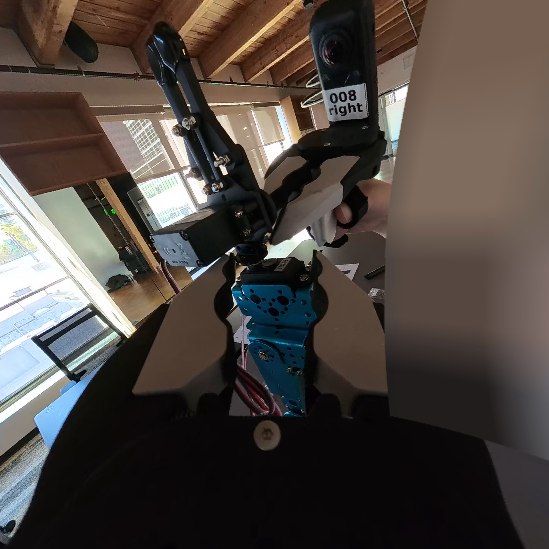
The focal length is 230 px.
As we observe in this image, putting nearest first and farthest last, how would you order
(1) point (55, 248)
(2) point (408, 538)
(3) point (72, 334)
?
(2) point (408, 538)
(3) point (72, 334)
(1) point (55, 248)

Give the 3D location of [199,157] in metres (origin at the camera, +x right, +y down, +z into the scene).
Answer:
(-0.039, -0.061, 0.120)

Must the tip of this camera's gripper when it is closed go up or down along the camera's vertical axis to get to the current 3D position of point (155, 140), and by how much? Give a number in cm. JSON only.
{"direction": "up", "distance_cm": 202.7}

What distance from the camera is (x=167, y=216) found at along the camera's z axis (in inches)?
147.33

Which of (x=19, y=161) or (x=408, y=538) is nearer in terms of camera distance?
(x=408, y=538)

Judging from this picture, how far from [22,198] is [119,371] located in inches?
127.62

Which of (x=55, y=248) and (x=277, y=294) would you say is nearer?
(x=277, y=294)

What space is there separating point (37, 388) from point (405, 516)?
11.987 feet

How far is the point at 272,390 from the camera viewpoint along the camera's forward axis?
7.22 inches

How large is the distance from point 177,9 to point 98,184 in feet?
7.049

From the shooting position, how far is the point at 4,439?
6.952 ft

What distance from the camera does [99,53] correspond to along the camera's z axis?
9.194ft

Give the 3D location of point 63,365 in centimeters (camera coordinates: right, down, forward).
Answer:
(-164.0, 70.7, 178.9)

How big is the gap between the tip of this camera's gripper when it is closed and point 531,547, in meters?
0.374

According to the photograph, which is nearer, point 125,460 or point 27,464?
point 125,460

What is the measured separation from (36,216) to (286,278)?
3233 mm

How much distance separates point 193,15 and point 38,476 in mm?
4625

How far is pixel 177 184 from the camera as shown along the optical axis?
3893 millimetres

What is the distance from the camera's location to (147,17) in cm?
273.5

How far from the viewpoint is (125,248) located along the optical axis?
270.1 cm

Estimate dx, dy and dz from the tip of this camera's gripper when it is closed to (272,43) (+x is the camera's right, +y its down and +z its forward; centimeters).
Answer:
(-3.4, -429.4, 414.5)

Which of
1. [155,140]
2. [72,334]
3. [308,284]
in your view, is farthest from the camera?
[155,140]

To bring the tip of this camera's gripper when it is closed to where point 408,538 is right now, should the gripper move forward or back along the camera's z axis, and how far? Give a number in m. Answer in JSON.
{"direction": "back", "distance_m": 0.115}

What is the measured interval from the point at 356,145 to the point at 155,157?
4.183m

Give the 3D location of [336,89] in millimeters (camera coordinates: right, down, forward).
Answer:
(54, -160, 199)

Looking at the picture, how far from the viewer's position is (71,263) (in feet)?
8.247

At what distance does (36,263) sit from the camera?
2553 millimetres
